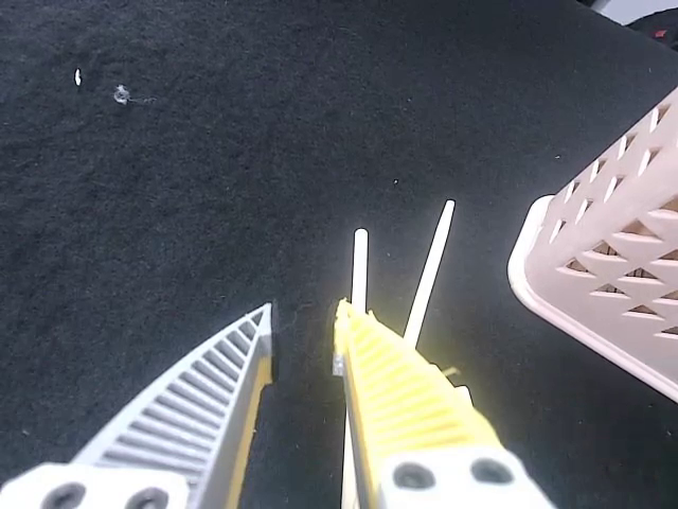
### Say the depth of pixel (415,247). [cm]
21.9

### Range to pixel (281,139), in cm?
22.8

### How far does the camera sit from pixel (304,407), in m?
0.174

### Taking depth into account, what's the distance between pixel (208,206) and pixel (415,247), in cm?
9.4

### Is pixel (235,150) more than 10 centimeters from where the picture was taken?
yes

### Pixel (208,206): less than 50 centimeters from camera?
yes

